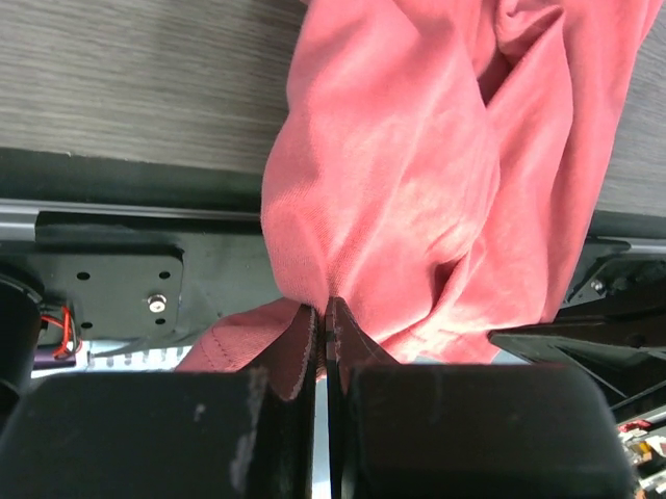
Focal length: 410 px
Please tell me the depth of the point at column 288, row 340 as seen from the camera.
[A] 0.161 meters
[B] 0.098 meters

B

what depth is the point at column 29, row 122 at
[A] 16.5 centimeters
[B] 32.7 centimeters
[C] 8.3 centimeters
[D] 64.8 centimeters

A

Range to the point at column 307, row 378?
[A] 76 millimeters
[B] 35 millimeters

A

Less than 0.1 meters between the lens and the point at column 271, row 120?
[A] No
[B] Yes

A

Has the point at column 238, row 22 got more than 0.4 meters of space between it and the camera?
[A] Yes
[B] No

B

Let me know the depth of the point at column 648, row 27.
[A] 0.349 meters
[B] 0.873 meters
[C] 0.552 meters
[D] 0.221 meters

D

